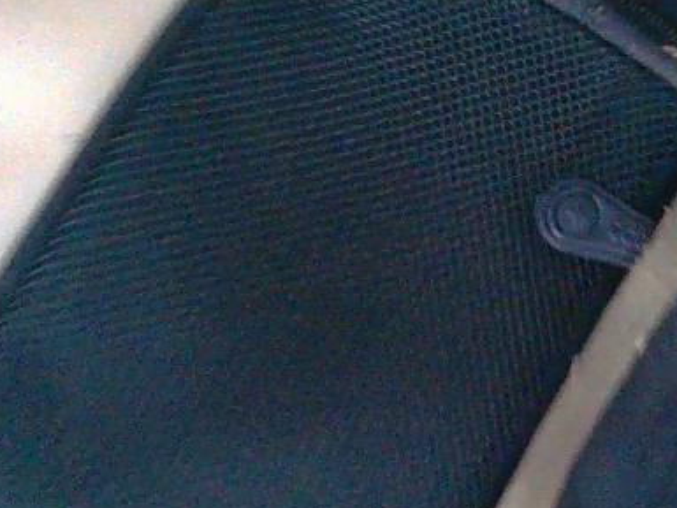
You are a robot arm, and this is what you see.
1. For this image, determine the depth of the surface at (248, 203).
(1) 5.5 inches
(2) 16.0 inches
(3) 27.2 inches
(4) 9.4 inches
1
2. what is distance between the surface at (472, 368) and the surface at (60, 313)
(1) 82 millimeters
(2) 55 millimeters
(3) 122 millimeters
1
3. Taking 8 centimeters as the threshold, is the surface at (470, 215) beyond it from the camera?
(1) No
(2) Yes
2
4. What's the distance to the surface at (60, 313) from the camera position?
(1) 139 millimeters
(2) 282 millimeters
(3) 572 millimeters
1
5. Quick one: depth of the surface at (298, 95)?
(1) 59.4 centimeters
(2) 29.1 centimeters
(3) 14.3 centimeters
3
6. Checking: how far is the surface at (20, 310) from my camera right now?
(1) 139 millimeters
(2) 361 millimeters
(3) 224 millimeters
1
